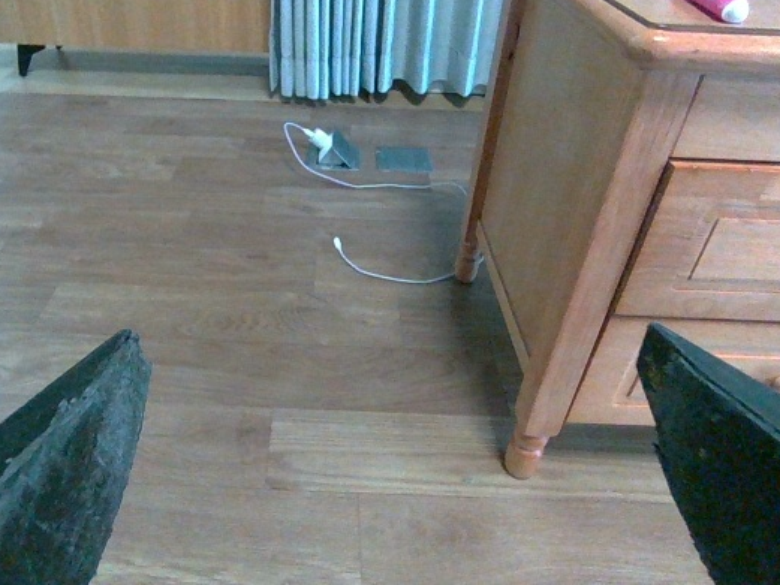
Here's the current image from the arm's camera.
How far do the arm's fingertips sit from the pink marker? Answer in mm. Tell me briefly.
Right now, the pink marker is 424mm from the gripper tips.

